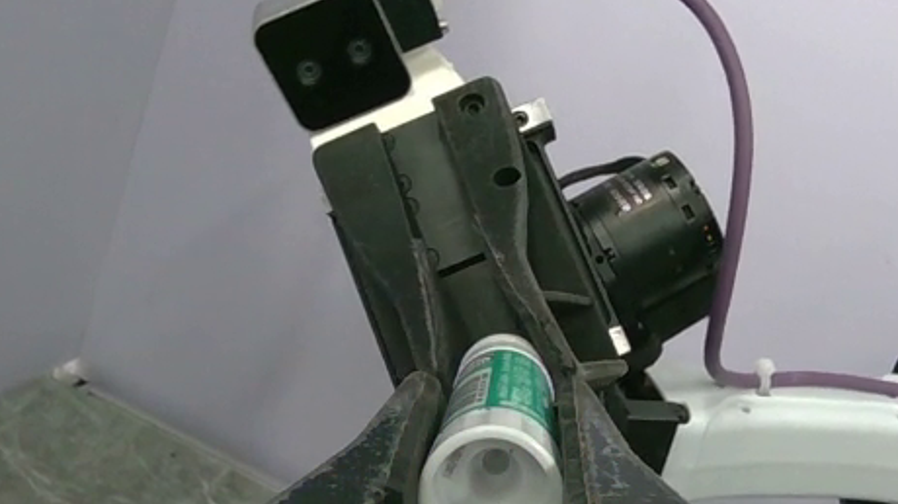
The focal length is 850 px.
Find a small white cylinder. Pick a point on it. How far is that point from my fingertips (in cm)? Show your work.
Where the fingertips would meet: at (508, 393), depth: about 14.9 cm
Small white cylinder: at (490, 483), depth: about 9.5 cm
Ahead = object depth - fingertip depth = 9.5 - 14.9 = -5.4 cm
Right of the fingertips: about 0.0 cm
Down from the fingertips: about 0.4 cm
Total distance = sqrt(ahead^2 + right^2 + down^2) = sqrt((-5.4)^2 + 0.0^2 + 0.4^2) = 5.4 cm
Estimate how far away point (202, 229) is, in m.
0.877
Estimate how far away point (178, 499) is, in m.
0.802
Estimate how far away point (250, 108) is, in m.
0.832
